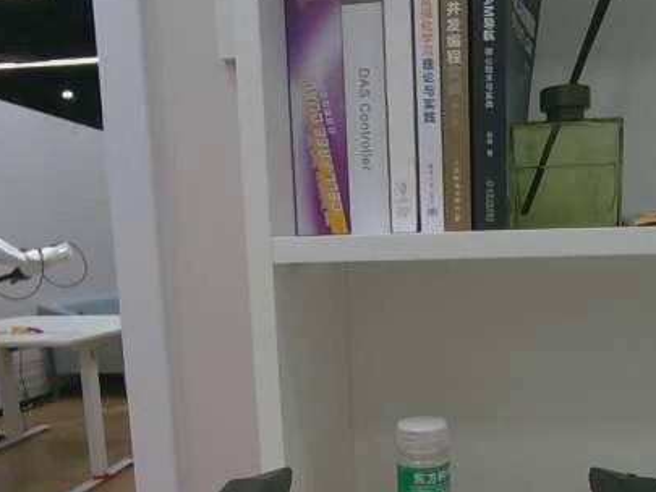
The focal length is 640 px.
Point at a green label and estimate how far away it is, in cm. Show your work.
Location: (423, 483)
Edge pixels: (397, 484), (449, 482)
Apparent size = √((449 - 397)² + (484 - 482)²) = 52 px
Actual size ≈ 3.9 cm
Distance = focal length × actual size / apparent size = 640 × 3.9 / 52 = 48.0 cm
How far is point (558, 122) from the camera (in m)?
0.509
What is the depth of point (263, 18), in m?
0.423
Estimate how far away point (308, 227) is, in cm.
48.9
